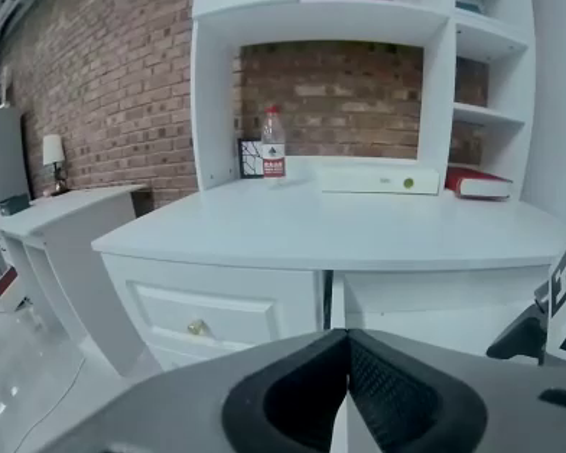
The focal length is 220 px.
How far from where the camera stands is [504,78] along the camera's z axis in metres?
0.388

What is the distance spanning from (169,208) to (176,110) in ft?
2.167

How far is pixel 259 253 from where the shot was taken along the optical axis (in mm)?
280

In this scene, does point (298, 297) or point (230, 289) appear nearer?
point (298, 297)

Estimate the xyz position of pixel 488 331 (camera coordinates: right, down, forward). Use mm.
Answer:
(301, 169, 218)

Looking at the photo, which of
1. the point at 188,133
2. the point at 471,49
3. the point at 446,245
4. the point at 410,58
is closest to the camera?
the point at 446,245

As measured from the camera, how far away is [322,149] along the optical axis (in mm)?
824

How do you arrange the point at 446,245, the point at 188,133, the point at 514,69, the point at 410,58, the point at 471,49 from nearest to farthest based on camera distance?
the point at 446,245
the point at 514,69
the point at 471,49
the point at 410,58
the point at 188,133

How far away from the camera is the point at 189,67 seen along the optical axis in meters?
0.841

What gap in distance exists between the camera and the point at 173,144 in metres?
0.992

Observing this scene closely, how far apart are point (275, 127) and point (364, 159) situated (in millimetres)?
349

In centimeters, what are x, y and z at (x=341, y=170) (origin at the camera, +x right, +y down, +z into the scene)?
(14.5, -14.3, 53.1)

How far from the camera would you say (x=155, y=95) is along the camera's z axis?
92.7cm

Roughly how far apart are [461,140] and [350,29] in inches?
24.01

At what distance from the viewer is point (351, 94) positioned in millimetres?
718

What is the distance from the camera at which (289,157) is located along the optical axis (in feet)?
2.611

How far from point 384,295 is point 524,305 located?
28.1 cm

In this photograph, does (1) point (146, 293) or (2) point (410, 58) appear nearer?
(1) point (146, 293)

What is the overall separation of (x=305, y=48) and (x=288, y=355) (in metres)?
0.954

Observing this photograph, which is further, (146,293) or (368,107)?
(368,107)

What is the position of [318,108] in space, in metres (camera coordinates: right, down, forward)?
(0.118, -0.454, 0.771)

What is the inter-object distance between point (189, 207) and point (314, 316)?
1.273 ft

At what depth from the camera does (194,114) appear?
59.0cm
